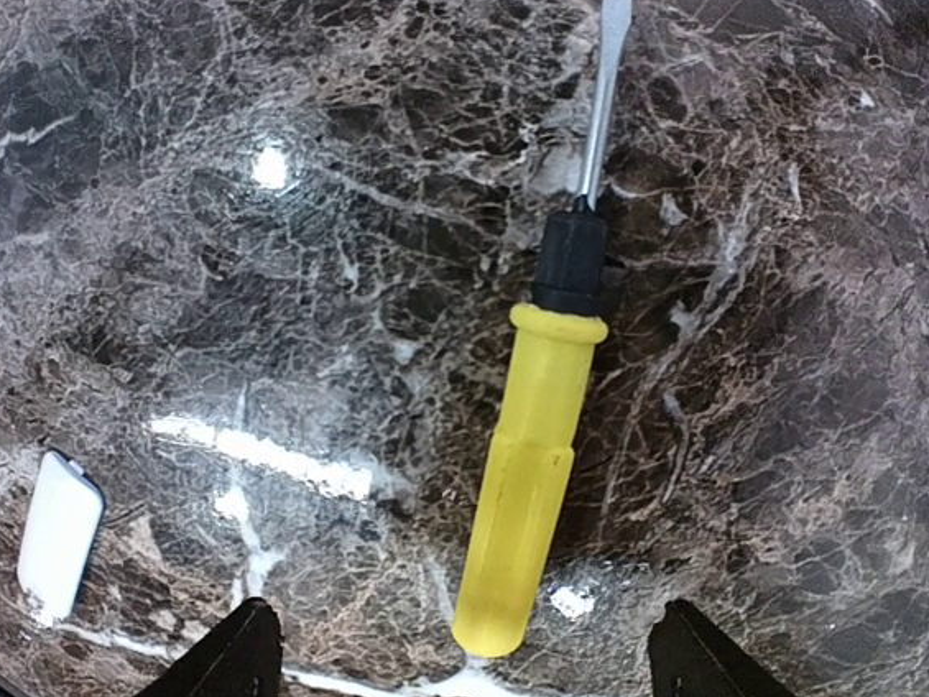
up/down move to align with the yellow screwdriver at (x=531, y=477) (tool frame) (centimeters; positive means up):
2
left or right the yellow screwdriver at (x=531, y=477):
right
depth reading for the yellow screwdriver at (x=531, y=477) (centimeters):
11
